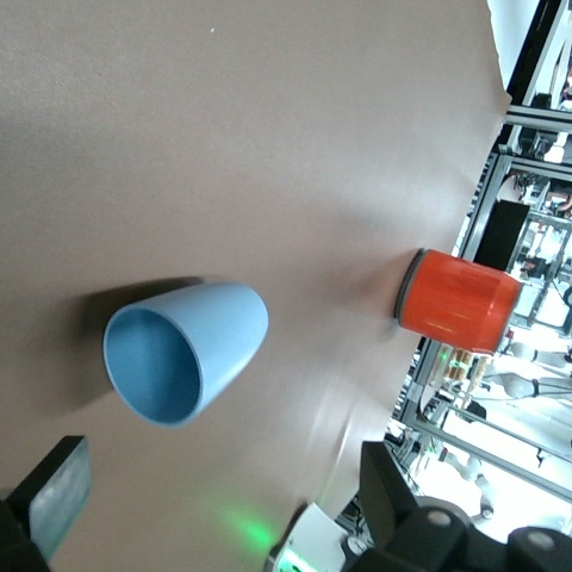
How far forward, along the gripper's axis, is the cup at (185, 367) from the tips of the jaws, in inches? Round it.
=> 6
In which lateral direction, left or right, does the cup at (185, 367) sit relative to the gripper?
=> left
